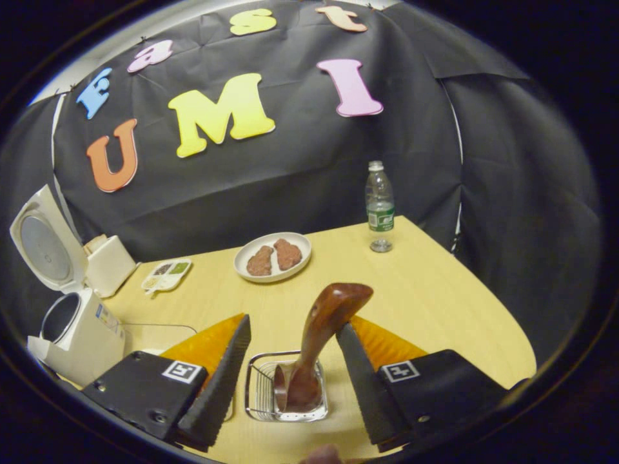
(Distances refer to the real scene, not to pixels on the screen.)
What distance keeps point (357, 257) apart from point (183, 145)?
27.21 inches

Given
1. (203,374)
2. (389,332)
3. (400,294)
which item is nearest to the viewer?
(203,374)

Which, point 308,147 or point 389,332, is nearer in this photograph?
point 389,332

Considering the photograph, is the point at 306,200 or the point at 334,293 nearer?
the point at 334,293

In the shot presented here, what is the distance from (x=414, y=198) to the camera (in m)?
0.73

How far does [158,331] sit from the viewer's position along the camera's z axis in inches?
12.17

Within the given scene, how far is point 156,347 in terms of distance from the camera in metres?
0.26

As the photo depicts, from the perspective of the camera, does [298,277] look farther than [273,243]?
No

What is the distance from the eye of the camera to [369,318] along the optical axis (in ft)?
0.99

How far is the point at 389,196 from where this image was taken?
0.41 metres

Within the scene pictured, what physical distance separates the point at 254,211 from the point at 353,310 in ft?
2.05

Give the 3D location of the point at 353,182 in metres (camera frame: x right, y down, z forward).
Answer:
(0.153, -0.191, 0.684)

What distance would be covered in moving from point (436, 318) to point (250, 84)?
2.868 feet

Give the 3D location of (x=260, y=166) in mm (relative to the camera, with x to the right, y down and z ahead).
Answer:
(-155, -243, 632)

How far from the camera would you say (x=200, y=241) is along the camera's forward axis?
70.1 cm

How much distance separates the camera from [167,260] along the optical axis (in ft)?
2.00

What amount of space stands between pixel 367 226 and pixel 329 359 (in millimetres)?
442

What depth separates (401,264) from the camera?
408 mm

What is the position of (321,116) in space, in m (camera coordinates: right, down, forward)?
(0.048, -0.432, 0.585)

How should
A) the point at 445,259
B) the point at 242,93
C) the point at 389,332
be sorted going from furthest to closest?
the point at 242,93
the point at 445,259
the point at 389,332

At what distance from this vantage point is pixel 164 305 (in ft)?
1.30

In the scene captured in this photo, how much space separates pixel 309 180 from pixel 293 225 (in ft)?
0.61

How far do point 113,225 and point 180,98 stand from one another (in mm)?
671
